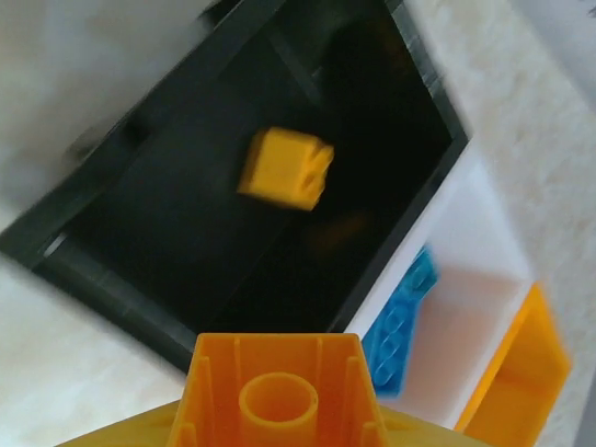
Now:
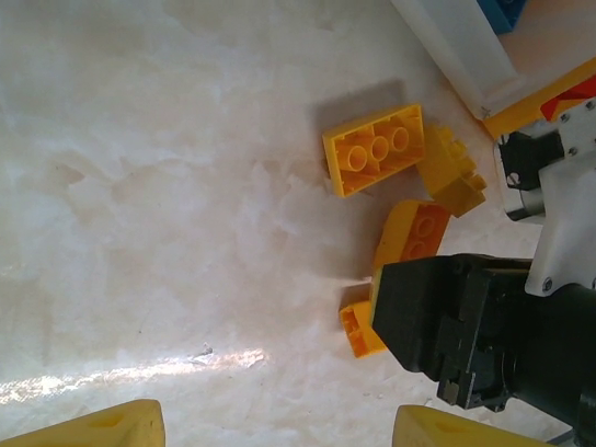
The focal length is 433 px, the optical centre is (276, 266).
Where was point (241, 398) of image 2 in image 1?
out of view
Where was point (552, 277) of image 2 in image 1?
out of view
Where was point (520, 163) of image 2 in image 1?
out of view
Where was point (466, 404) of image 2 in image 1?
out of view
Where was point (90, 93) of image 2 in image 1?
out of view
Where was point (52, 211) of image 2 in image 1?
out of view
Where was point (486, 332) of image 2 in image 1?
out of view
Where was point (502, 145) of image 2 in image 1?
moved
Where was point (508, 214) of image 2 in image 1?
moved
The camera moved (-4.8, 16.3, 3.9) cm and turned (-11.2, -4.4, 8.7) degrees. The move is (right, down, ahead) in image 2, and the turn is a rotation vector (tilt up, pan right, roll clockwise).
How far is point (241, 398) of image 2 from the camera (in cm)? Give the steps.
Same point in image 1: out of view, so can't triangulate
Estimated depth ≈ 24.8 cm
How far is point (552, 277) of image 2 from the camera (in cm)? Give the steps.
Same point in image 1: out of view, so can't triangulate
Estimated depth ≈ 17.2 cm
